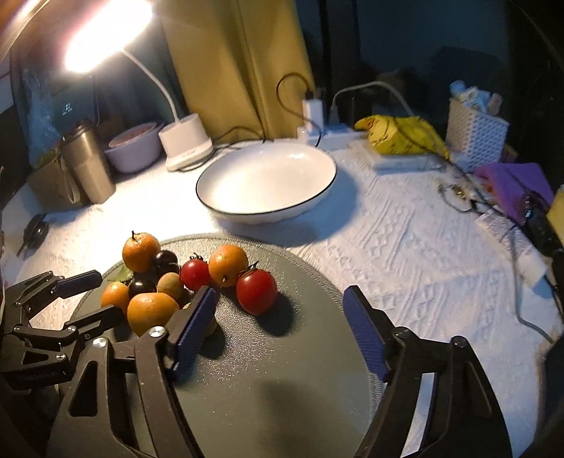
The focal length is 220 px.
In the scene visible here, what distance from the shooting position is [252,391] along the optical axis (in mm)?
115

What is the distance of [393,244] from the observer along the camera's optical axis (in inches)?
7.60

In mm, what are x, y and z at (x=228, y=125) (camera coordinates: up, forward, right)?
(219, 411, -107)

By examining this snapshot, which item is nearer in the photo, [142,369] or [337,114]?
[142,369]

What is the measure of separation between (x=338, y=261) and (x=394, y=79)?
1.498ft

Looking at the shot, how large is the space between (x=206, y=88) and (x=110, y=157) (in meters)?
0.238

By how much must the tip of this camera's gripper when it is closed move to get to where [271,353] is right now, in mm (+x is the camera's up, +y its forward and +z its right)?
(-50, 6, -7)

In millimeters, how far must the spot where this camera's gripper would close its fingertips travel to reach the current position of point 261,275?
28

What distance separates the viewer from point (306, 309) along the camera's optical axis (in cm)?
15.8

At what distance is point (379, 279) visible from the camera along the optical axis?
0.169 m

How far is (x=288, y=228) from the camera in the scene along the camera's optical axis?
228mm

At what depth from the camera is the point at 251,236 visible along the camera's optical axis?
0.224 meters

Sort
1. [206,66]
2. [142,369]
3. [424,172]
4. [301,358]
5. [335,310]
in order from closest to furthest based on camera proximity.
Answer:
1. [142,369]
2. [301,358]
3. [335,310]
4. [424,172]
5. [206,66]

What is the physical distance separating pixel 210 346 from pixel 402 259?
0.591 feet

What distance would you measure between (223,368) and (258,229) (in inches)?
5.66

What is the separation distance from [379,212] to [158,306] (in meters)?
0.231

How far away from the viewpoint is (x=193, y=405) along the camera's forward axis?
0.349 ft

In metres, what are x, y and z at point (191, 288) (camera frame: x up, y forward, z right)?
(-0.048, 0.167, -0.073)

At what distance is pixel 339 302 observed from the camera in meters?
0.158

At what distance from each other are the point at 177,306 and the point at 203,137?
36.1cm

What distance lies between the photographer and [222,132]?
1.382ft

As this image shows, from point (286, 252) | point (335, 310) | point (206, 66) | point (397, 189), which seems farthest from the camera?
point (206, 66)

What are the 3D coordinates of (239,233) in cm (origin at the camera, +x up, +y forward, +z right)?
(-0.3, 23.1, -4.3)

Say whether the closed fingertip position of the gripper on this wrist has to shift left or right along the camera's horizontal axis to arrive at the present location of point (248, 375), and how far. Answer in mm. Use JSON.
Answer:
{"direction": "left", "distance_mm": 23}

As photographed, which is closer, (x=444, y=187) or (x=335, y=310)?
(x=335, y=310)

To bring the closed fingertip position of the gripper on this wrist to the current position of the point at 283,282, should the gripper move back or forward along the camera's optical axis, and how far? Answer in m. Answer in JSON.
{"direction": "forward", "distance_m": 0.049}

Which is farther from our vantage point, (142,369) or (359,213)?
(359,213)
